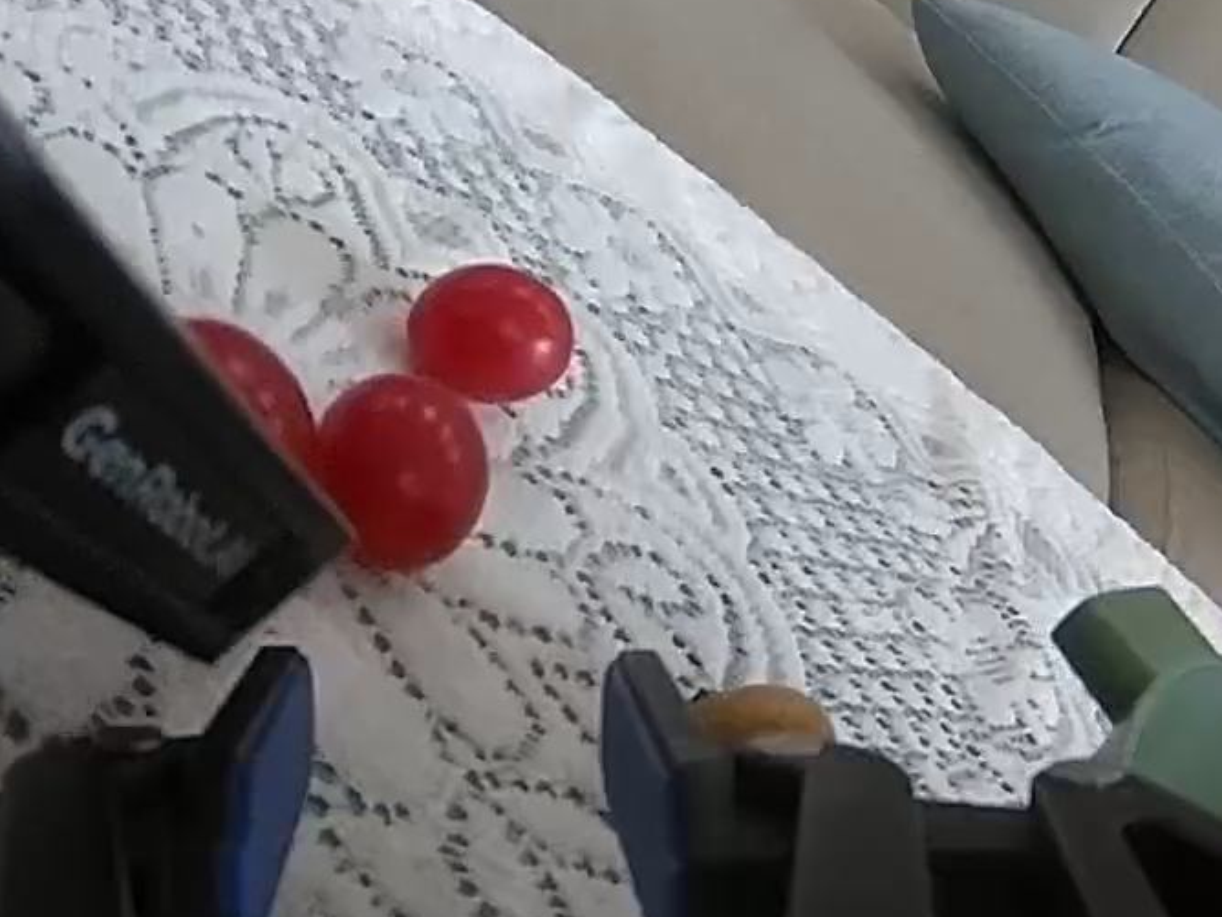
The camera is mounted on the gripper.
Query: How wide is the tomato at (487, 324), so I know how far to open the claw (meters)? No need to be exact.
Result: 0.03
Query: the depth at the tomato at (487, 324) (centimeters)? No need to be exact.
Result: 27
